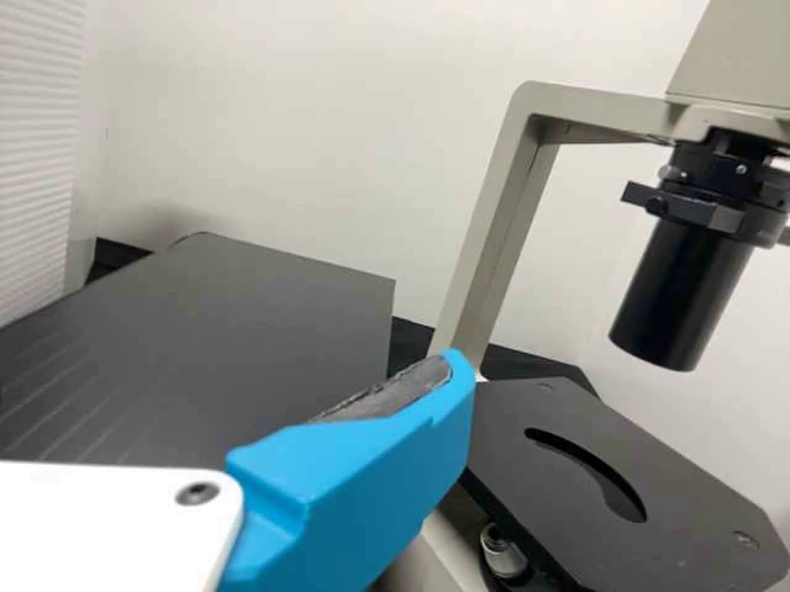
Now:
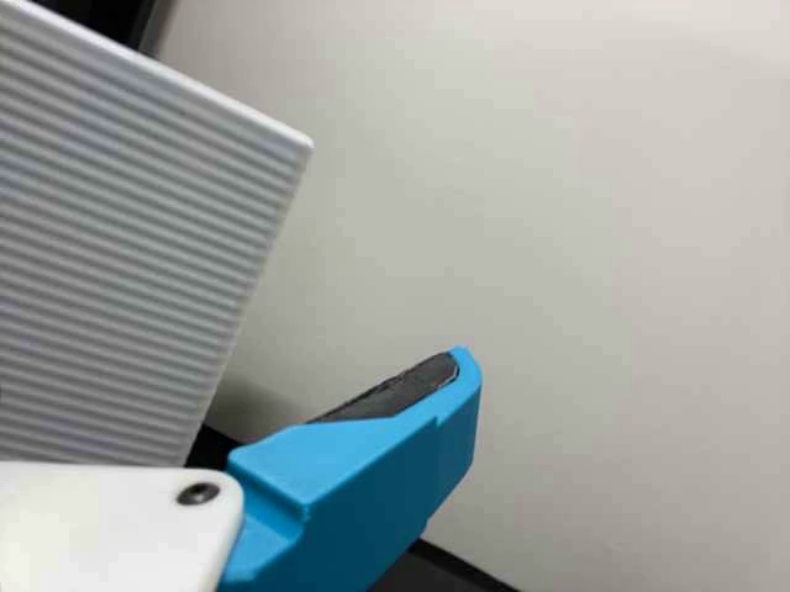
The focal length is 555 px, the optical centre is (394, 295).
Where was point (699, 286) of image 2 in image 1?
[539, 29]
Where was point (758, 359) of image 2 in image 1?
[597, 88]
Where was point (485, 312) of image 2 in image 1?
[361, 92]
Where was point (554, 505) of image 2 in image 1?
[448, 252]
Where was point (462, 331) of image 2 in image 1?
[344, 114]
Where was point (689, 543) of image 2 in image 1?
[560, 260]
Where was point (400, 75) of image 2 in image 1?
out of view
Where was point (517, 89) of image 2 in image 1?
out of view
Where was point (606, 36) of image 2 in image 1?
out of view
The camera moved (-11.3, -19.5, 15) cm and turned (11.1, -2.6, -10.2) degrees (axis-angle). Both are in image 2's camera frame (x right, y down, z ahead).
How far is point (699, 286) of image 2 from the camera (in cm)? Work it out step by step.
Match in image 1: (539, 29)
Lens distortion: small
Corrected for the turn = (539, 29) rotated by (-11.1, 2.6, 10.2) degrees = (589, 178)
Shift in x = 589 - 699 = -110 px
Pixels from centre = 589 - 394 = 195 px
Depth = (focal length × move right - pixels from centre × move ahead) / shift = (555 × (-11.3) - 195 × 15) / (-110) = (-6271.5 - 2925) / (-110) = -9196.5 / (-110) = 83.6 cm
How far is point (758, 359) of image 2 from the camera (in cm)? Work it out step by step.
Match in image 1: (597, 88)
Lens distortion: small
Corrected for the turn = (597, 88) rotated by (-11.1, 2.6, 10.2) degrees = (640, 240)
Shift in y = 240 - 359 = -119 px
Pixels from centre = 240 - 295 = -55 px
Depth = (focal length × move down - pixels from centre × move ahead) / shift = (555 × (-19.5) - (-55) × 15) / (-119) = (-10822.5 - (-825)) / (-119) = -9997.5 / (-119) = 84.0 cm
